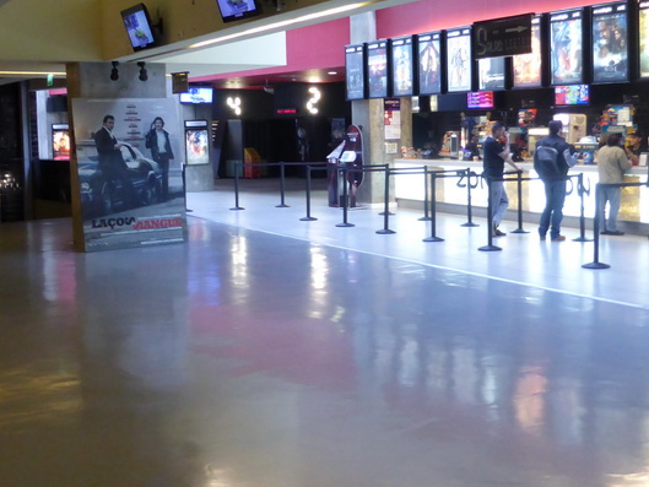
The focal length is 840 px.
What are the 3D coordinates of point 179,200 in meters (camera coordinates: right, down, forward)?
(-2.12, -0.65, 12.83)

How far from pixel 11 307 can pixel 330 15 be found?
434cm

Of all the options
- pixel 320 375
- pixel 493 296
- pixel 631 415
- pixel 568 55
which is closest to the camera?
pixel 631 415

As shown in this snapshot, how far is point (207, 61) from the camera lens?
14325 millimetres

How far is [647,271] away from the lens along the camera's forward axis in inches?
349

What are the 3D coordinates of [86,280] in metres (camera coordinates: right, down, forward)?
(-2.73, 0.41, 10.24)

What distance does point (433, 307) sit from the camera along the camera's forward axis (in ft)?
25.4

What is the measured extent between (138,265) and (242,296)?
2879 mm

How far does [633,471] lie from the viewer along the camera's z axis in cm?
400

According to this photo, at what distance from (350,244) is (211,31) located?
12.2ft

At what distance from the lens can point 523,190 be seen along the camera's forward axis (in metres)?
14.1

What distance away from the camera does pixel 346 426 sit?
4862 millimetres

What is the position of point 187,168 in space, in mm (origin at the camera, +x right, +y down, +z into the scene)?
(-3667, -2050, 23300)

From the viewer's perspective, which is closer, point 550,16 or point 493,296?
point 493,296

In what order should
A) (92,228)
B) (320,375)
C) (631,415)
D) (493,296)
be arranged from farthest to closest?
(92,228) > (493,296) > (320,375) > (631,415)

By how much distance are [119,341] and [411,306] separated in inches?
100

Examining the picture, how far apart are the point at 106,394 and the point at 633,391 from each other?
11.0ft

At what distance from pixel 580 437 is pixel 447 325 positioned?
2.61 m

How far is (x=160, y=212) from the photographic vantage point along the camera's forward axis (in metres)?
12.8

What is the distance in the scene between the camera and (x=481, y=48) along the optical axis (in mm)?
7350

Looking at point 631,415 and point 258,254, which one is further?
point 258,254

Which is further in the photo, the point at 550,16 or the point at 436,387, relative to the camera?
the point at 550,16

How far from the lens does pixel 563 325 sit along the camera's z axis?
267 inches
